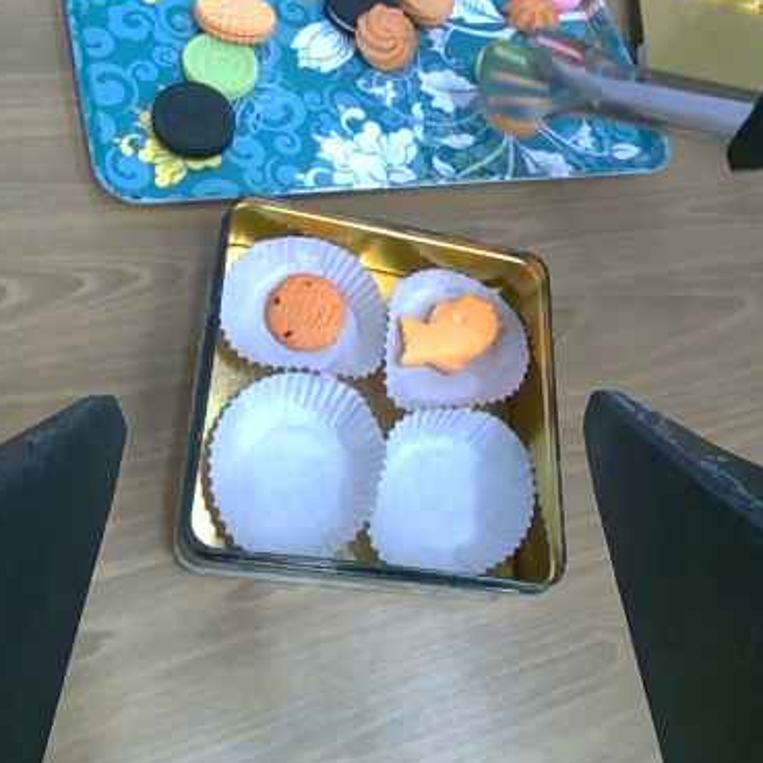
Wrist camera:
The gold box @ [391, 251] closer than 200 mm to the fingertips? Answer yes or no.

No

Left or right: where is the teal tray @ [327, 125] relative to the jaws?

left

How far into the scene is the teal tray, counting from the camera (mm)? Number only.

480

